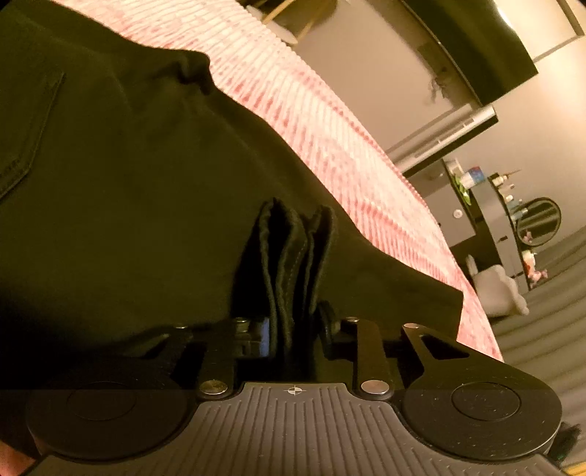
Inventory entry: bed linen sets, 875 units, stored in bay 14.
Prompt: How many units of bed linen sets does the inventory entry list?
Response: The entry lists 875 units of bed linen sets.

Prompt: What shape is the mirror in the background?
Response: Round or oval.

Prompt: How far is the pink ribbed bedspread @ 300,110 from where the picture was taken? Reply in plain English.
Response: It's about 0.315 meters away.

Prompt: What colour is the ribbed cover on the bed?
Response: The ribbed cover is pale pink.

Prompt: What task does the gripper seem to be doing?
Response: It seems to be handling or folding a dark garment laid out on a bed.

